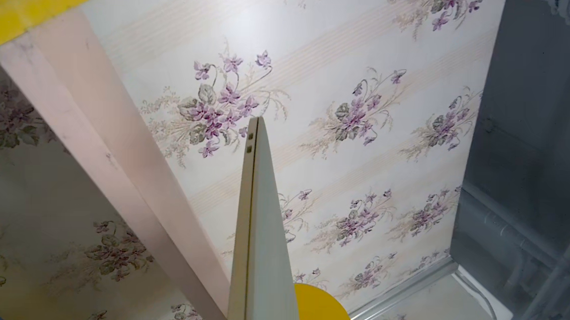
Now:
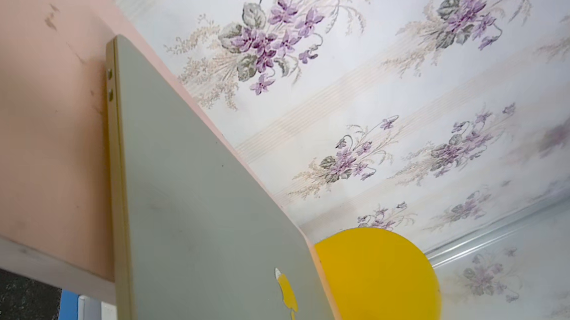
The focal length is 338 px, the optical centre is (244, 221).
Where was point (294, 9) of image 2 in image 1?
[238, 95]
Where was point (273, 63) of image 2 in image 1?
[219, 133]
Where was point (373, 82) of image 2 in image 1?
[293, 159]
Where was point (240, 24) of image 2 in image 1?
[196, 99]
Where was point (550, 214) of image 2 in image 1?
[425, 284]
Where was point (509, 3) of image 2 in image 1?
[379, 116]
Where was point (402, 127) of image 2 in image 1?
[314, 199]
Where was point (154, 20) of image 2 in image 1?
[127, 84]
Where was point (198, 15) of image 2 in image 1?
[164, 86]
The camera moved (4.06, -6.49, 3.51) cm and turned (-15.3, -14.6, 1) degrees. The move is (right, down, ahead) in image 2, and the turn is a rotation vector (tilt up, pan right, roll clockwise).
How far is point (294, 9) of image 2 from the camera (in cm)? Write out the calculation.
Same point in image 1: (238, 95)
Lens distortion: small, but non-square pixels can throw off triangulation
Estimated depth ≈ 32.2 cm
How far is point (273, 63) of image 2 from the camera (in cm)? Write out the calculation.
Same point in image 1: (219, 133)
Lens distortion: small, but non-square pixels can throw off triangulation
Estimated depth ≈ 36.1 cm
